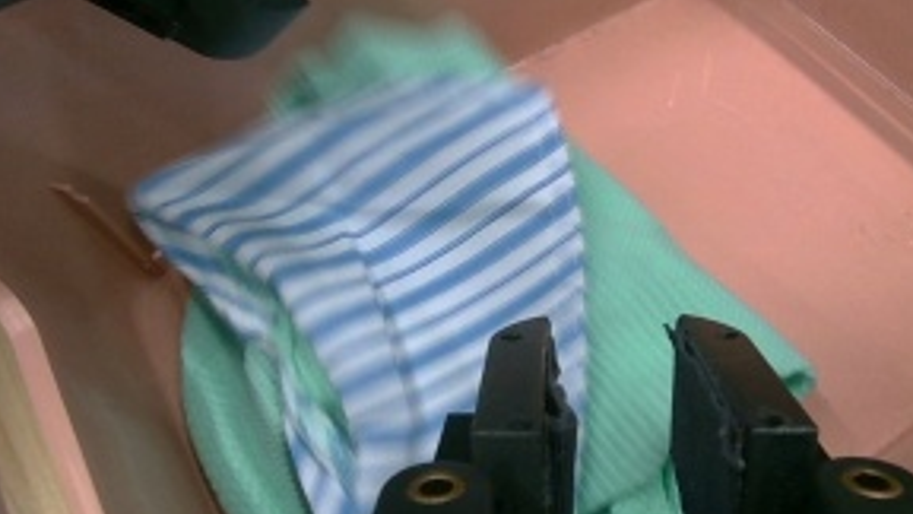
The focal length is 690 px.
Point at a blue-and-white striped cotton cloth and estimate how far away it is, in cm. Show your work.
Location: (369, 230)
Opposite edges: (269, 354), (572, 176)
Size in pixels = sqrt((572 - 269)^2 + (354 - 176)^2) = 351 px
Physical size ≈ 9.0 cm
Depth = focal length * physical size / size in pixels = 690 * 9.0 / 351 = 17.7 cm
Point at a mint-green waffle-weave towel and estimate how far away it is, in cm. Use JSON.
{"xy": [648, 287], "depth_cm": 17.6}
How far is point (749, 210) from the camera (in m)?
0.214
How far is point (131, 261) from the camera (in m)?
0.201
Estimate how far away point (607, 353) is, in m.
0.169
